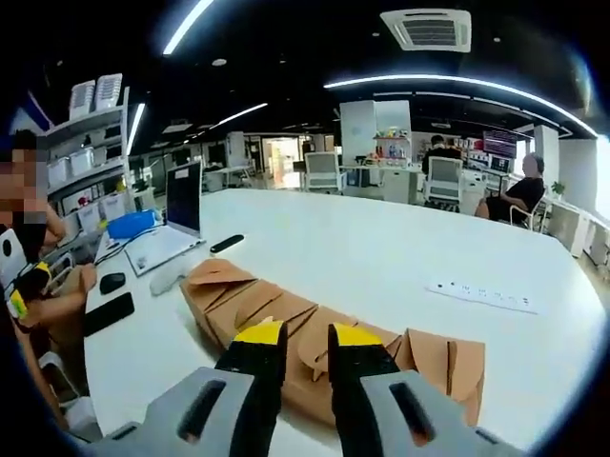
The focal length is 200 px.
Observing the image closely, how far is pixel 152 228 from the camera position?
734mm

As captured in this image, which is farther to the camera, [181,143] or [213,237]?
[181,143]

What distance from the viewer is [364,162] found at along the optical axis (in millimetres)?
3421

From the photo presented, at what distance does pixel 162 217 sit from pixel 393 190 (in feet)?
9.34

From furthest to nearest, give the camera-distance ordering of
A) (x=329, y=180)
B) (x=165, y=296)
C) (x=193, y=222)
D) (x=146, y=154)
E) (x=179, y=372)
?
(x=146, y=154)
(x=329, y=180)
(x=193, y=222)
(x=165, y=296)
(x=179, y=372)

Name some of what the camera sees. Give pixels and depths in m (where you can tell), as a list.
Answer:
- white power strip [481,297]
- open laptop [181,205]: 0.619 m
- black phone [107,314]
- mouse [112,282]
- black remote [226,244]: 0.541 m
- blue bowl [132,225]

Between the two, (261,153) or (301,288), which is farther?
(261,153)

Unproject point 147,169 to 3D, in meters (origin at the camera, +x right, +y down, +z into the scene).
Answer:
(-4.599, -1.709, 4.182)

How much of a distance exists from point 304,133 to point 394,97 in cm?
267.6

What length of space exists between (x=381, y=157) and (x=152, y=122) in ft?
17.49

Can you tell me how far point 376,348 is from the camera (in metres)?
0.08

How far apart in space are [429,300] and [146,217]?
1182 millimetres

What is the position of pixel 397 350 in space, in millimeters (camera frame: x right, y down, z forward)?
(82, 111, 146)

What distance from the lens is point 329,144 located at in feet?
17.50

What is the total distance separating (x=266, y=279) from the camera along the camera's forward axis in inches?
15.60

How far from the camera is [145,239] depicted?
0.61 meters

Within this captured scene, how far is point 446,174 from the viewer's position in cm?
188.1

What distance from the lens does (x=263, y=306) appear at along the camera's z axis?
0.21 metres
